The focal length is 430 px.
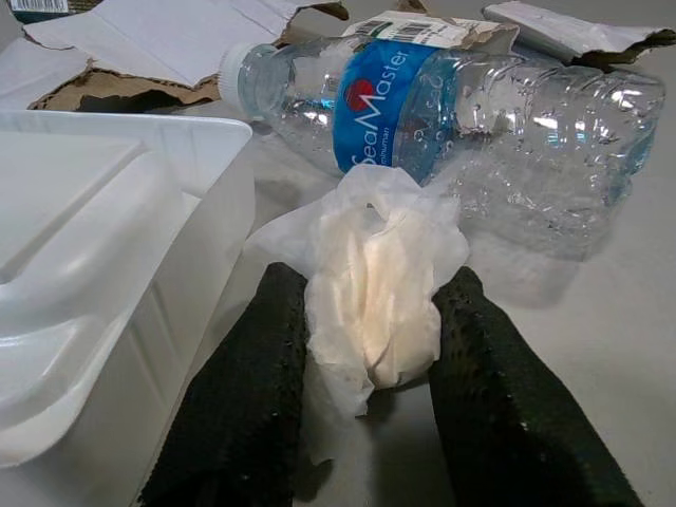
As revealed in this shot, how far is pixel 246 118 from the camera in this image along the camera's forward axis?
0.19 metres

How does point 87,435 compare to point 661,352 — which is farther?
point 661,352

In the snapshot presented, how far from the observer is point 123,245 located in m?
0.09

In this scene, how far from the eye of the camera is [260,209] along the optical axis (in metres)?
0.15

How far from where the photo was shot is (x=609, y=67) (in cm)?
25.1

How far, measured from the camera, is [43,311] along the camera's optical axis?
3.07 inches

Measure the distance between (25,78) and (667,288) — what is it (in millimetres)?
251

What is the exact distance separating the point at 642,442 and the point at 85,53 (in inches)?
10.06

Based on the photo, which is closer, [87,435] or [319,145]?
[87,435]

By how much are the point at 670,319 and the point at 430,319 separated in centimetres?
7.8

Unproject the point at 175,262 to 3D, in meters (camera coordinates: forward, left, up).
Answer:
(0.084, 0.032, -0.002)

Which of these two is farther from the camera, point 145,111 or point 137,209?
point 145,111

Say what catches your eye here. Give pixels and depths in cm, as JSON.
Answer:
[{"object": "crumpled white tissue", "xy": [375, 264], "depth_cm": 8.8}]

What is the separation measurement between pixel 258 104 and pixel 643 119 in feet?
0.46

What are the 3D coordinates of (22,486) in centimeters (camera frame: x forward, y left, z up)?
(5.9, 4.3, -3.2)

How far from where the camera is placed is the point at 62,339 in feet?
0.27

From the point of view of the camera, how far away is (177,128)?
0.412ft

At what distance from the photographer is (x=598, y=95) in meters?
0.11
